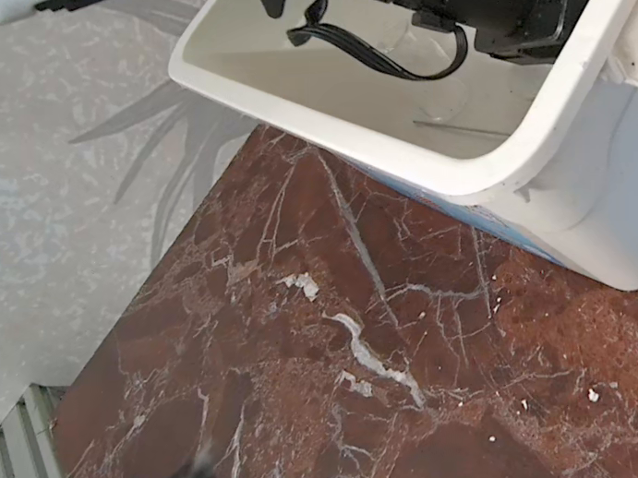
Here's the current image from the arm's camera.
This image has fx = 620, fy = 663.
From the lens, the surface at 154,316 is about 0.681 m away.
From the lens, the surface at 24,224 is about 0.727 m away.
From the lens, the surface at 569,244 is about 0.274 m away.
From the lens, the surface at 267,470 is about 0.485 m away.
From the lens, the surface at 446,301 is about 0.426 m away.
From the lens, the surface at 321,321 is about 0.508 m away.
